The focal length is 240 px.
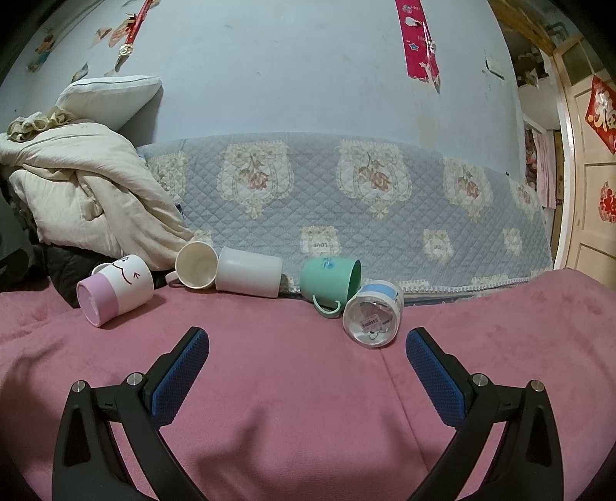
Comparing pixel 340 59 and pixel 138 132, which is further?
pixel 138 132

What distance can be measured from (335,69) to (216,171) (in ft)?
1.569

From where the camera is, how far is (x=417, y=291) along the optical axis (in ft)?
1.529

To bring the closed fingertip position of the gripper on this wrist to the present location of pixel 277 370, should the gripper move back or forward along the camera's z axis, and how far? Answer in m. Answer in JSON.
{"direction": "forward", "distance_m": 0.102}

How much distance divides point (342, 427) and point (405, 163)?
57.5cm

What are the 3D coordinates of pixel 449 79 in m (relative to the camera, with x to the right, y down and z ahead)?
(0.490, -0.617, 0.520)

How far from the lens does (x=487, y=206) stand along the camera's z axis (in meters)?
0.524

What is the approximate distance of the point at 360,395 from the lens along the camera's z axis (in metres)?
0.207

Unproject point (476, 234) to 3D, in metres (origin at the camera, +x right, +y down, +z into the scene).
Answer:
(0.457, -0.068, 0.519)

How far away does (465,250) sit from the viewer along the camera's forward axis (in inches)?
20.22

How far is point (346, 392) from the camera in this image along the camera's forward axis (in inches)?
8.26

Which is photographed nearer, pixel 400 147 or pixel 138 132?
pixel 400 147

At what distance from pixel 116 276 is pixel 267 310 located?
233 millimetres

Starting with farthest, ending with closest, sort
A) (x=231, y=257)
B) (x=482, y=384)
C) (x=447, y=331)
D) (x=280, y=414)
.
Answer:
(x=231, y=257) > (x=447, y=331) > (x=280, y=414) > (x=482, y=384)

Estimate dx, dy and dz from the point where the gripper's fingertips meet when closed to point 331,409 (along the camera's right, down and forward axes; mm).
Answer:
(21, 100, 55)

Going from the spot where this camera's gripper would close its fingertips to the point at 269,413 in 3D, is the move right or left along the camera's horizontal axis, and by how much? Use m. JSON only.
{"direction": "left", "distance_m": 0.033}

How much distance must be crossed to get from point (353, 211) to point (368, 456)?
1.583 feet

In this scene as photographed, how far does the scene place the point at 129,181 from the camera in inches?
12.58

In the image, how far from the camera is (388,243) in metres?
0.519

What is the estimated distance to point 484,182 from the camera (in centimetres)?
52.7

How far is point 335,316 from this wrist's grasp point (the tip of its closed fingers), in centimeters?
24.2

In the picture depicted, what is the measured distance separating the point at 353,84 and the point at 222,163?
45.1 centimetres

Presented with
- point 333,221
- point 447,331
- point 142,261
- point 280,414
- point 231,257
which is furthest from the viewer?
point 333,221

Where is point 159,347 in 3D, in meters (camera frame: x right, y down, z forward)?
(-0.165, 0.098, 0.215)

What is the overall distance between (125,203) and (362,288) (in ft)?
1.388

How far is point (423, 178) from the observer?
52.8cm
